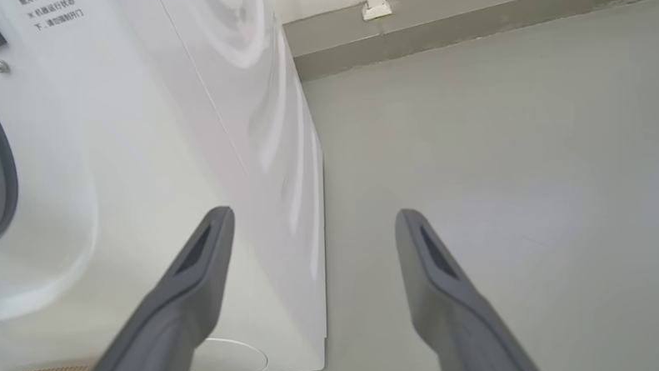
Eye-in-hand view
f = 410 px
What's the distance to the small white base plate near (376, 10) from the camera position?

~97 centimetres

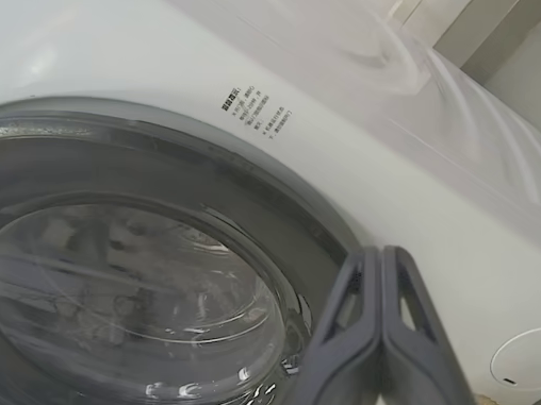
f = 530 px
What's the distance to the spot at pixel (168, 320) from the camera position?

~58 centimetres

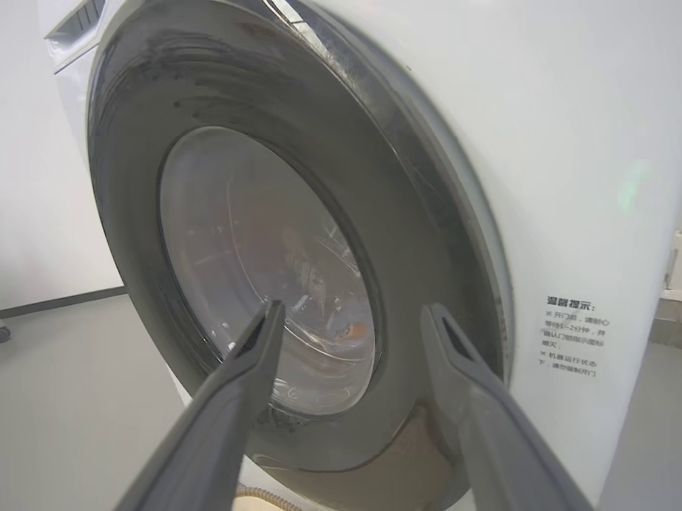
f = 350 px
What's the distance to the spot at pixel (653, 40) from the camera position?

~13 centimetres

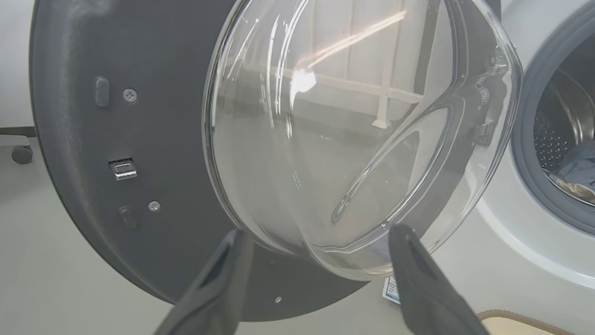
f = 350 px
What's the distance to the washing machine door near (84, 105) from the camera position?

~20 centimetres

